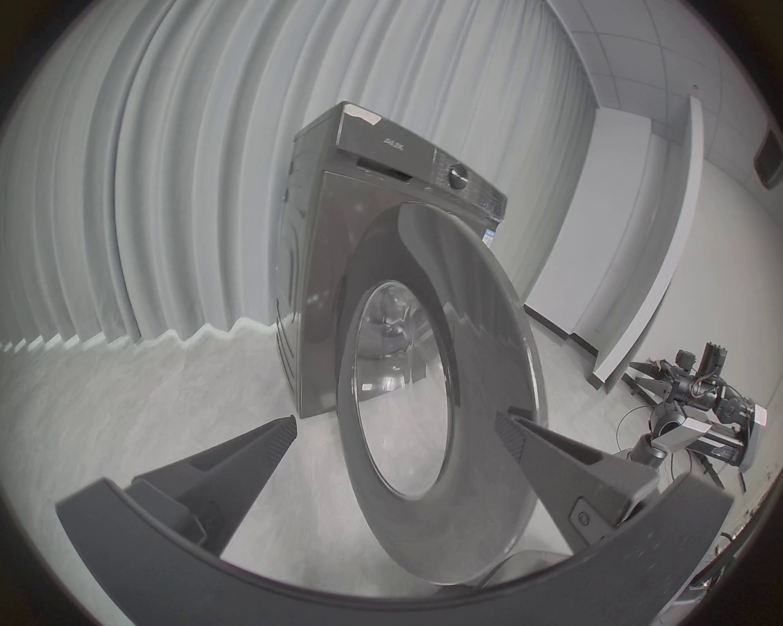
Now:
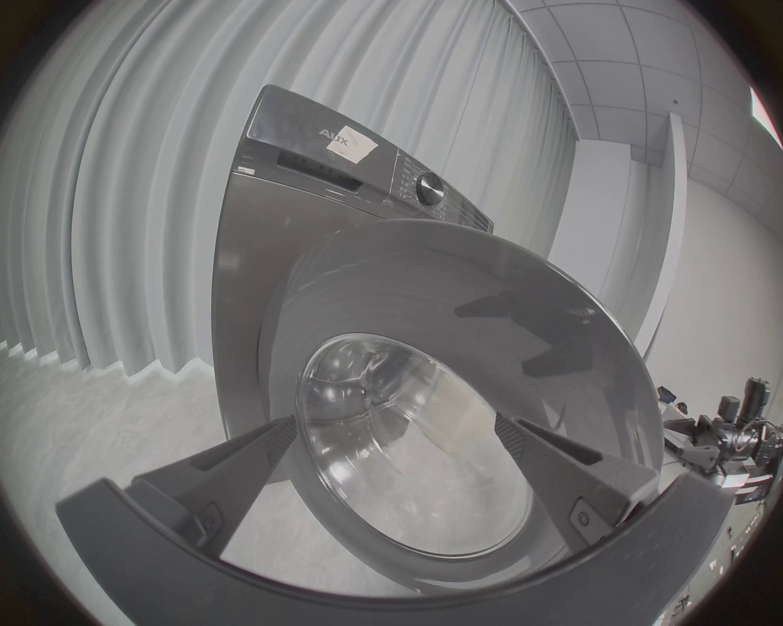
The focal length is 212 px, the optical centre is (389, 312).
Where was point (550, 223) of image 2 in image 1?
[567, 189]
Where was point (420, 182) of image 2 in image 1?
[451, 172]
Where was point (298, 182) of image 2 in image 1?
[370, 178]
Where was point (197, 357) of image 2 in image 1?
[244, 316]
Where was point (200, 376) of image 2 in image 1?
[250, 333]
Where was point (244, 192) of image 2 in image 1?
[333, 186]
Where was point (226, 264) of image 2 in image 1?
[320, 237]
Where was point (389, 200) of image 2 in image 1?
[429, 188]
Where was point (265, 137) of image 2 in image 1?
[349, 147]
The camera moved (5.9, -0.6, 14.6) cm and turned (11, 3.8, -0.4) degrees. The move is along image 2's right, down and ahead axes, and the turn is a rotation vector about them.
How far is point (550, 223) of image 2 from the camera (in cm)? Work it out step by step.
In image 1: (567, 189)
Lens distortion: too large to triangulate
Depth ≈ 172.6 cm
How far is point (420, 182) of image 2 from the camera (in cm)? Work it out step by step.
In image 1: (451, 172)
Lens distortion: too large to triangulate
Depth ≈ 32.8 cm
